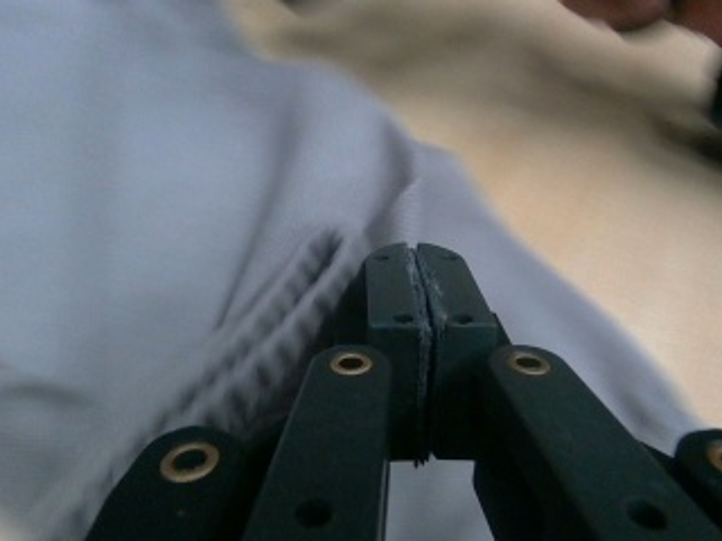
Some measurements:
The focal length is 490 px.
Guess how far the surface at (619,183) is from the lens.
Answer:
0.220m
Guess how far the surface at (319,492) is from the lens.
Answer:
0.049m
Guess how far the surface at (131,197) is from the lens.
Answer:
0.149m
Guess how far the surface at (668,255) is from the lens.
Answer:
0.199m
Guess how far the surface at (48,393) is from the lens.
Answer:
0.103m
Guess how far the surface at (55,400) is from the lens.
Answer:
0.102m
